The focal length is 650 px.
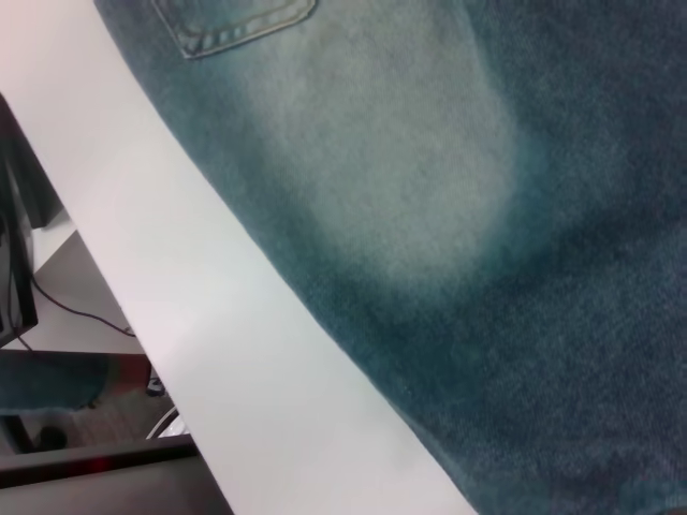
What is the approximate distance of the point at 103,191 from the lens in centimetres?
31.5

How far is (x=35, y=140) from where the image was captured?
34.6 centimetres

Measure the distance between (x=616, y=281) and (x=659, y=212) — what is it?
24 millimetres

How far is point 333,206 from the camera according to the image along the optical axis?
0.238m

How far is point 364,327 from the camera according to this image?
228 millimetres

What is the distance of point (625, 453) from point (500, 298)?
5.7 centimetres

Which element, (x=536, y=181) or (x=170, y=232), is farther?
(x=170, y=232)

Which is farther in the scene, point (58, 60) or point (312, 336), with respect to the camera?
point (58, 60)

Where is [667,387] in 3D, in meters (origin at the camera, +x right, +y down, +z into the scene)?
(0.091, 0.037, 0.188)

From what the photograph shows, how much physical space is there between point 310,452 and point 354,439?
0.063ft

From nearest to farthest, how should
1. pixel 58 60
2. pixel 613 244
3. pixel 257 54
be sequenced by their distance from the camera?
pixel 613 244
pixel 257 54
pixel 58 60

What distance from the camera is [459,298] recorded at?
216 millimetres

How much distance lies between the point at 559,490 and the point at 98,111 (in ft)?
0.883

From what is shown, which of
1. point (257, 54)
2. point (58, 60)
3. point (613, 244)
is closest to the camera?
point (613, 244)

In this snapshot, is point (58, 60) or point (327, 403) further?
point (58, 60)

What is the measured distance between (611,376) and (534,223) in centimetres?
5.2

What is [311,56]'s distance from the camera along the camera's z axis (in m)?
0.255

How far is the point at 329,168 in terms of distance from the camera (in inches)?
9.52

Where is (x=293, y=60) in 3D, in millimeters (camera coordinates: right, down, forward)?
(-22, -78, 257)

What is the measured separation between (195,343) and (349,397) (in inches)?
3.00

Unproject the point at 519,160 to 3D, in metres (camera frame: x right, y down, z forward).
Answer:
(0.055, -0.033, 0.214)

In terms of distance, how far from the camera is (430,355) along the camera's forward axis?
0.714 ft

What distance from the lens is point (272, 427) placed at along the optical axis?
250 mm
